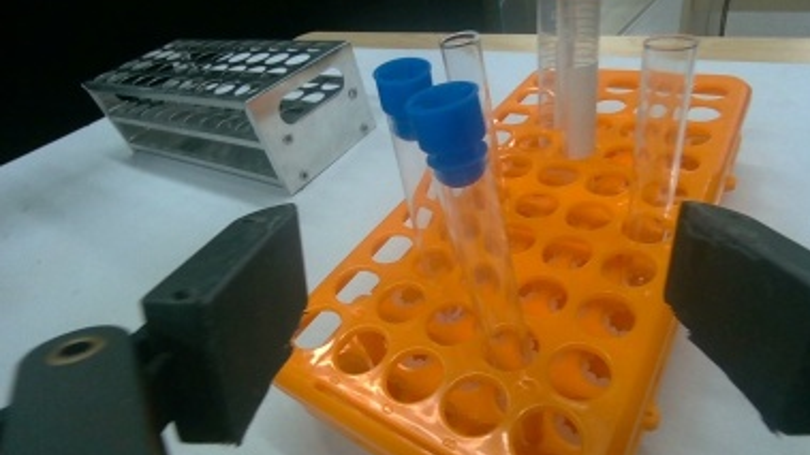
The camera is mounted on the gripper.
Teleop here, how wide is the tube at pixel 667,56 so I can set the jaws? Roughly 15 millimetres
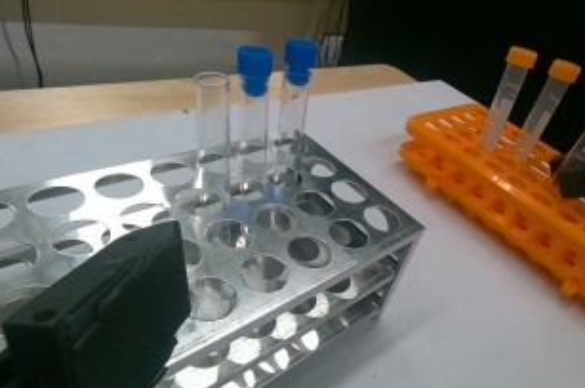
Teleop here, how wide is the blue cap at pixel 256,56 so I can set the jaws? Roughly 15 millimetres
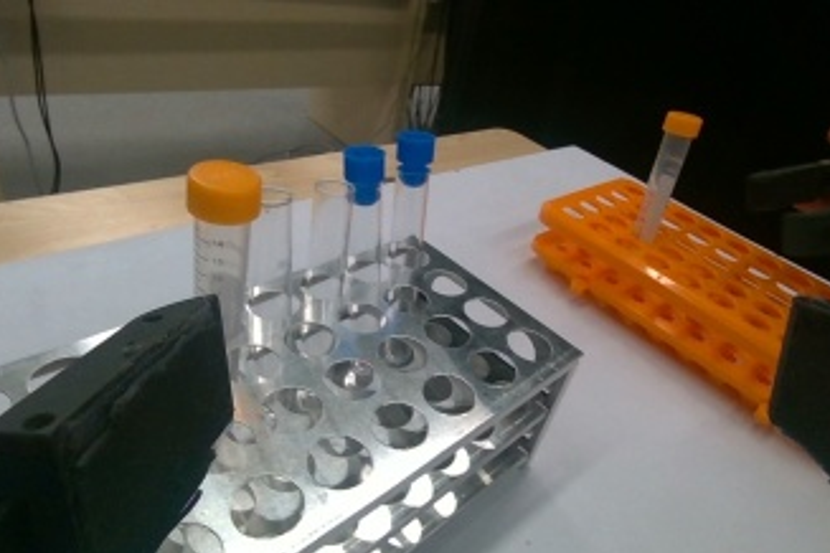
Teleop here, how wide is the orange cap at pixel 222,181 so I can set the jaws? Roughly 19 millimetres
